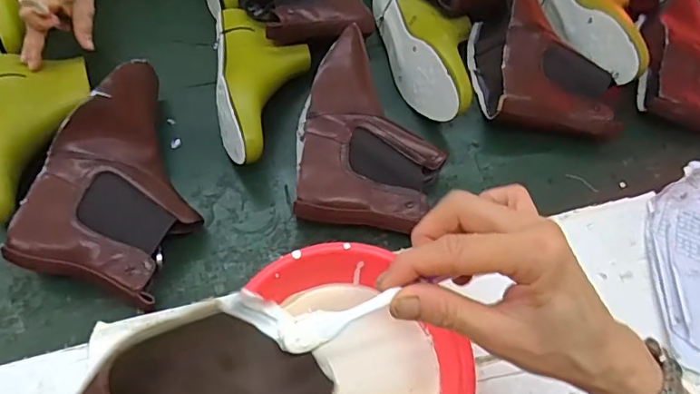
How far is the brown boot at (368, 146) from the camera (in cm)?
59.9
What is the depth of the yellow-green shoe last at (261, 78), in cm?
63.2
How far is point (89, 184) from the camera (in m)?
0.499
